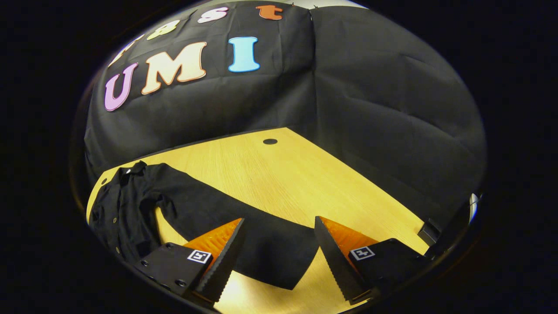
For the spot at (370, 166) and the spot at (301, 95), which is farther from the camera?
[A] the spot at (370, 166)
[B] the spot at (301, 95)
[B]

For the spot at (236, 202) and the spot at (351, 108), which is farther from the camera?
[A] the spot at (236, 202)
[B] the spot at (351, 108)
[B]

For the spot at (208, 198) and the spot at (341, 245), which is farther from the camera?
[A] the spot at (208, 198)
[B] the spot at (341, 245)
[A]

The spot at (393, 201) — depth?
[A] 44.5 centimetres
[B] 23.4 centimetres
[B]

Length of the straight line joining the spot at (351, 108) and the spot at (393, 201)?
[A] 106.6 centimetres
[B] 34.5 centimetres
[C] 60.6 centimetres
[C]

